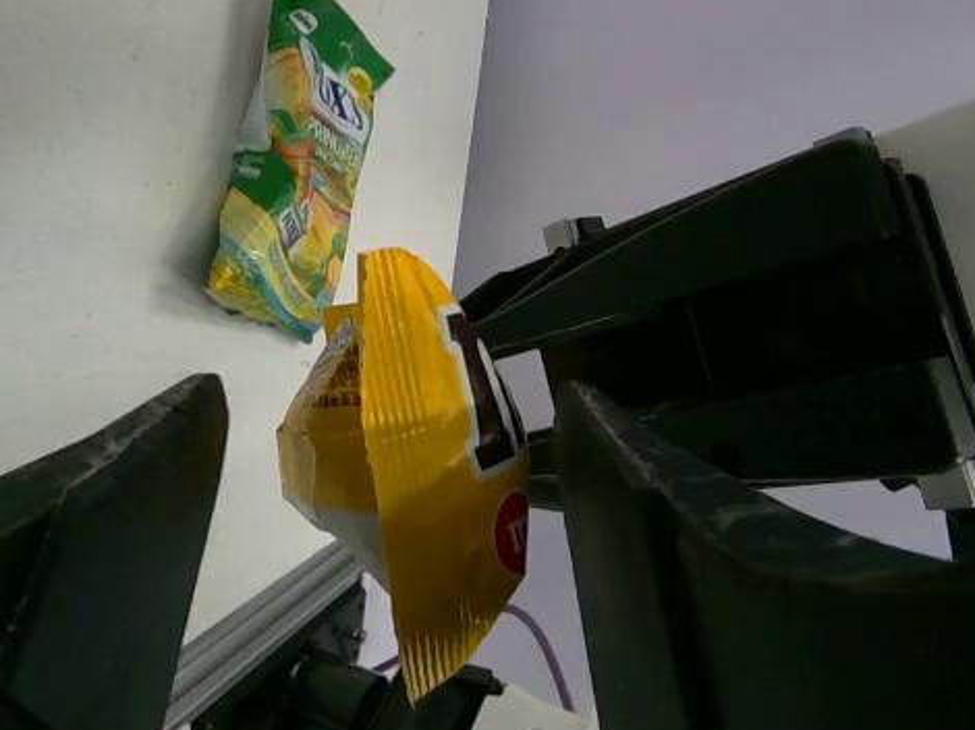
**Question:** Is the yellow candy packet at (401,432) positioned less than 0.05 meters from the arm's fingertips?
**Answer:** yes

